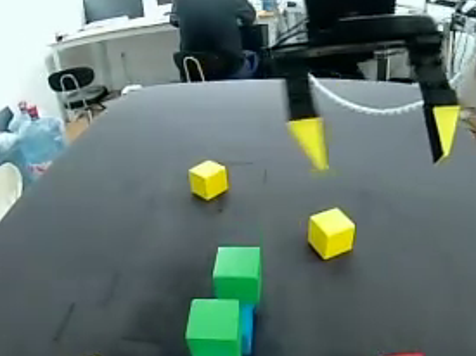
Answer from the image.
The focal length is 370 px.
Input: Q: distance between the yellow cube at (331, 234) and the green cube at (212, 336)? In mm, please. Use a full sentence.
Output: The estimated distance from the green cube at (212, 336) to the yellow cube at (331, 234) is 152 millimeters.
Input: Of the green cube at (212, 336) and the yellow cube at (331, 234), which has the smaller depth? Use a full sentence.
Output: Of the green cube at (212, 336) and the yellow cube at (331, 234), nearest the camera position is the green cube.
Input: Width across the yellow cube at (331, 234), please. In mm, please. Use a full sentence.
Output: A grasp on the yellow cube at (331, 234) requires a jaw opening of about 41 millimeters.
